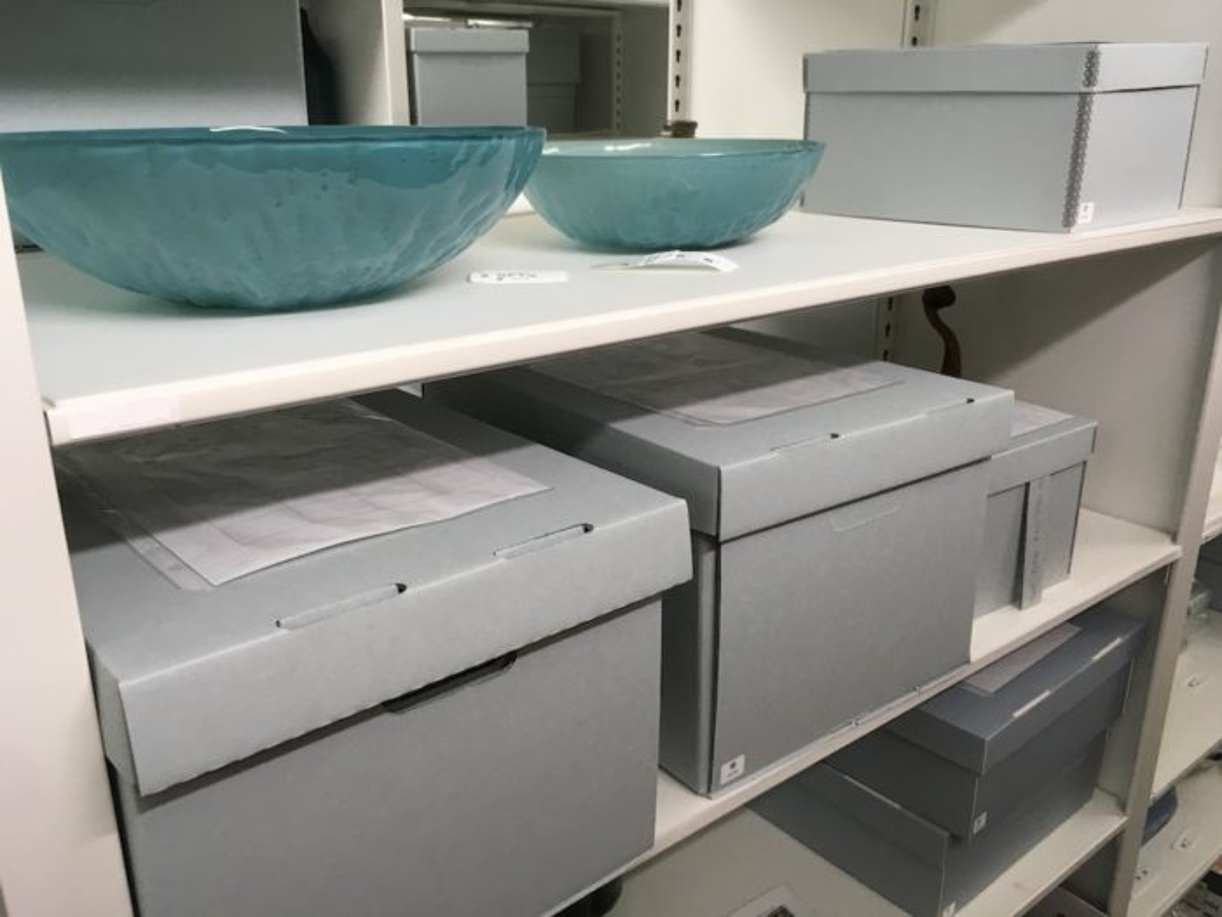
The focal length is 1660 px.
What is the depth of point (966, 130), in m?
1.333
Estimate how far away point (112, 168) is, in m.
0.865
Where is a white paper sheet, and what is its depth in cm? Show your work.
Location: (283, 486)
Edge pixels: (67, 468), (545, 486)
Apparent size = √((545 - 67)² + (486 - 468)²) = 478 px
Actual size ≈ 29.3 cm
Distance = focal length · actual size / apparent size = 1660 · 29.3 / 478 = 101.8 cm
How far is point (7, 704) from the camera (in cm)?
81.3
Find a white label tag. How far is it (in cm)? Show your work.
Location: (674, 262)
Edge pixels: (596, 266), (734, 262)
Apparent size = √((734 - 596)² + (266 - 262)²) = 138 px
Actual size ≈ 9.2 cm
Distance = focal length · actual size / apparent size = 1660 · 9.2 / 138 = 110.7 cm
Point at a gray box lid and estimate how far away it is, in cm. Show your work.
Location: (358, 608)
Edge pixels: (96, 687), (683, 509)
Apparent size = √((683 - 96)² + (687 - 509)²) = 613 px
Actual size ≈ 33.0 cm
Distance = focal length · actual size / apparent size = 1660 · 33.0 / 613 = 89.4 cm
